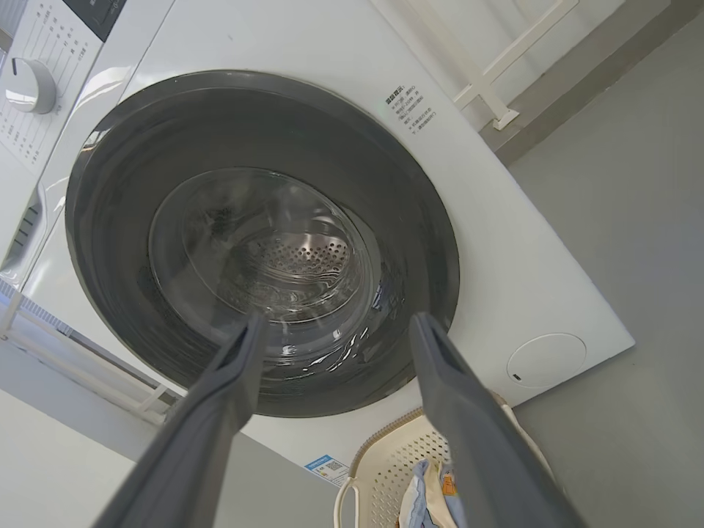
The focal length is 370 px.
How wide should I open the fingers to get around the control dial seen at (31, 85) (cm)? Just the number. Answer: 5.2
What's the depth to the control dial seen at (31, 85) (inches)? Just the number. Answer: 14.0
